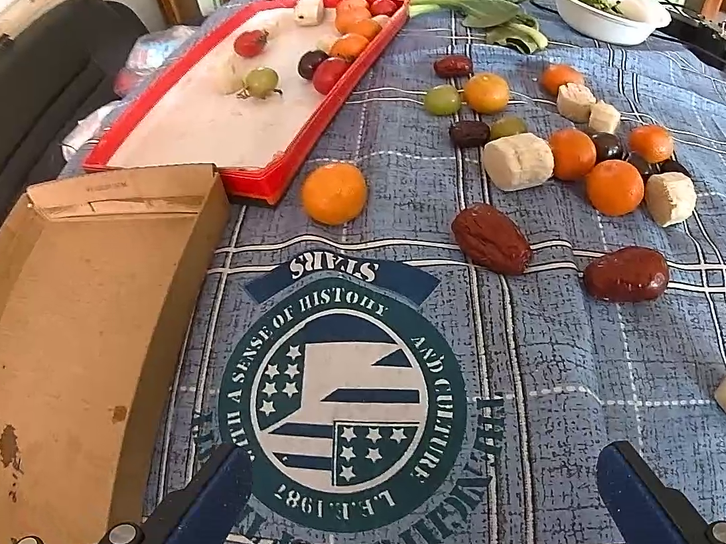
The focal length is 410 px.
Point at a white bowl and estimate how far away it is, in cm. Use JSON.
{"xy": [589, 21], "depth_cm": 31.5}
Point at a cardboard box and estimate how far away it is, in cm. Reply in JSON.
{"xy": [84, 239], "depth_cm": 21.6}
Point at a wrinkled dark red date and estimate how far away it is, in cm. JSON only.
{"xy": [486, 233], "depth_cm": 19.9}
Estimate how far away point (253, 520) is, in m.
0.156
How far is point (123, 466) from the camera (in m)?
0.136
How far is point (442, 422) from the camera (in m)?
0.177
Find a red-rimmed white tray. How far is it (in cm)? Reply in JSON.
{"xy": [257, 144], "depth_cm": 25.6}
